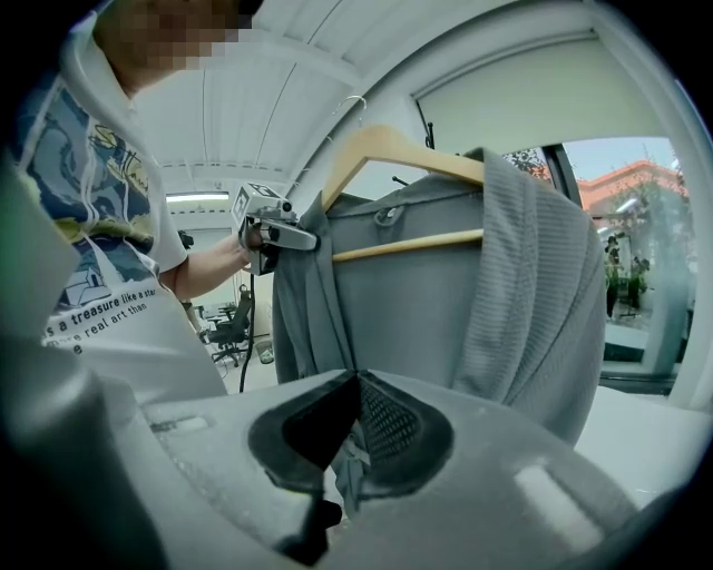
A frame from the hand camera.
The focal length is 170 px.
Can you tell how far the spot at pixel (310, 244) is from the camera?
Roughly 23.0 cm from the viewpoint.
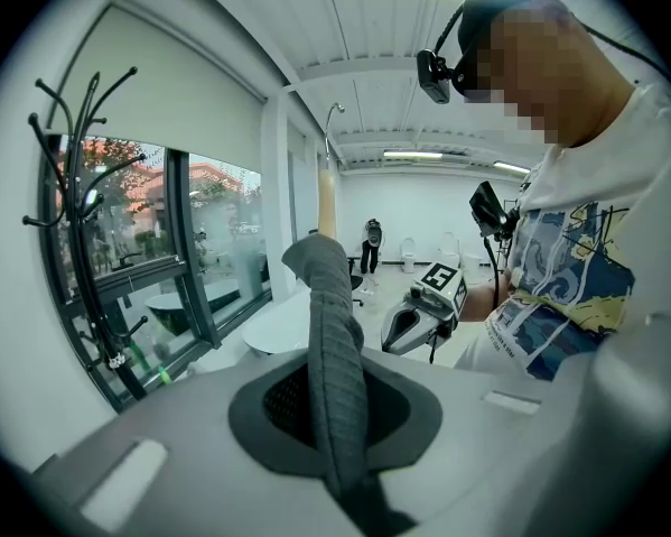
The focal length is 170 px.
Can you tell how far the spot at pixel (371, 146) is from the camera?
Roughly 282.4 cm from the viewpoint.
